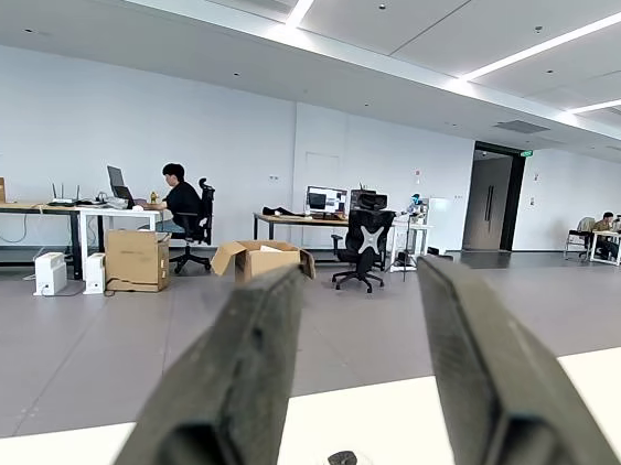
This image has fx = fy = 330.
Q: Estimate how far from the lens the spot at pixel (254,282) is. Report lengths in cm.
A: ~7.7 cm
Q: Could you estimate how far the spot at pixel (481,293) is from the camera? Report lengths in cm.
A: ~6.6 cm
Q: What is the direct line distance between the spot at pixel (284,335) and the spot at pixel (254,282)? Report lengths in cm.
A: ~1.4 cm
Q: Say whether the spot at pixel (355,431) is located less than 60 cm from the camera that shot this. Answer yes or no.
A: yes
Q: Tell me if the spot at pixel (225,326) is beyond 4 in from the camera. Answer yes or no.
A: no
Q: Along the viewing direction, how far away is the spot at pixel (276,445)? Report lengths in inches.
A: ~2.7 in
